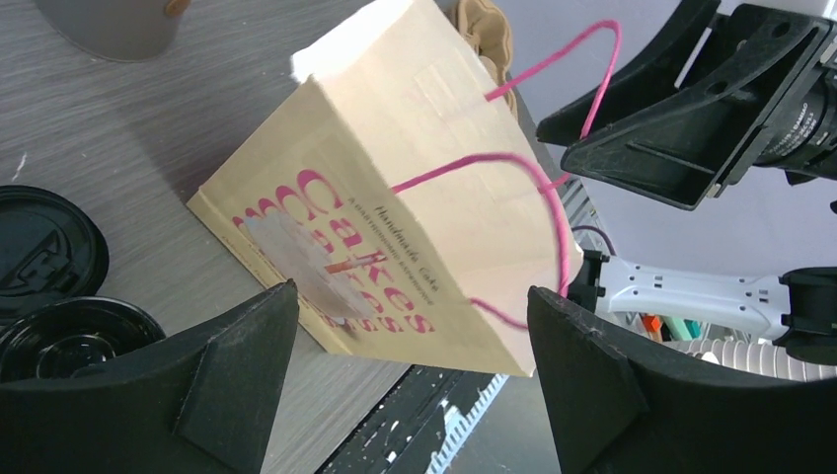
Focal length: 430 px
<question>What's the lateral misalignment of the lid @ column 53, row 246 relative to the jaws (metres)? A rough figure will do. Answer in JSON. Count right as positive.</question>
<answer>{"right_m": -0.25}</answer>
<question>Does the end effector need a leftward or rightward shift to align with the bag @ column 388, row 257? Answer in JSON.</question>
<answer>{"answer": "left"}</answer>
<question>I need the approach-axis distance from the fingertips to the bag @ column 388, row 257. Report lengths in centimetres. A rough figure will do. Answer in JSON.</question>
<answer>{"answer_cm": 8}</answer>
